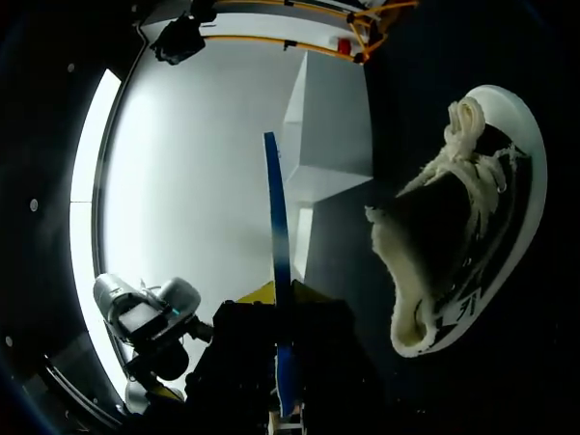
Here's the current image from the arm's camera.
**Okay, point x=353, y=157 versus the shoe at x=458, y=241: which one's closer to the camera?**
The shoe at x=458, y=241.

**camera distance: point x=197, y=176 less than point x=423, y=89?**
No.

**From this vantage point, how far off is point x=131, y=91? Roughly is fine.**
Estimated at 1.4m.

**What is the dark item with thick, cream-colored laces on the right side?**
It is a shoe with a white sole.

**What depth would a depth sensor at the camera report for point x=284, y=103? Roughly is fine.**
Close to 1.6m.

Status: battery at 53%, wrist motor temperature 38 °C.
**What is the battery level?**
The battery is at 53%.

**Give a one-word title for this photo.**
Sneaker

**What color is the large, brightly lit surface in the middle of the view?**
White or pale grey

